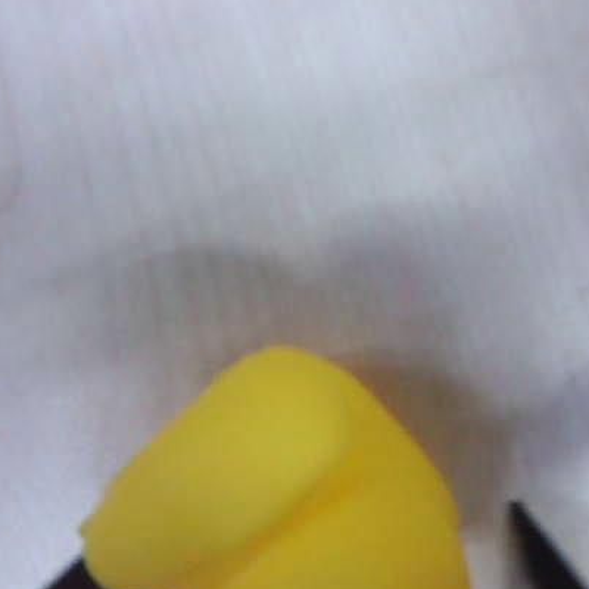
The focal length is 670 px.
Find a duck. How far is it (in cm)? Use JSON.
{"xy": [301, 489], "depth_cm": 7.8}
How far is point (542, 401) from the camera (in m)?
0.11
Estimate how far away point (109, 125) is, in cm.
10.4
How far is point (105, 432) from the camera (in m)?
0.11
